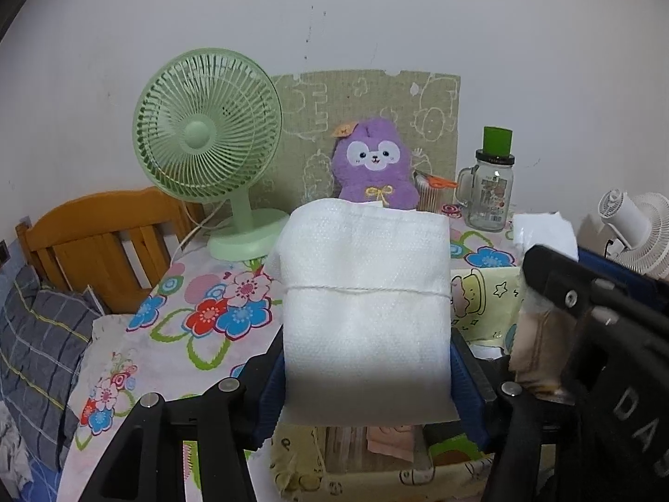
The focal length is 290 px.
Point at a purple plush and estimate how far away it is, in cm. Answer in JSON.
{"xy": [370, 161], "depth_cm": 45.1}
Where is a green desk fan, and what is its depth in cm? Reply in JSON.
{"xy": [207, 116], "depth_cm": 27.4}
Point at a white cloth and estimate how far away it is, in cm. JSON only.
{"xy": [365, 274], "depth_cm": 10.2}
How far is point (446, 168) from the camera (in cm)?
56.6
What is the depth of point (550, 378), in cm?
8.2
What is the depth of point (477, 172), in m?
0.456
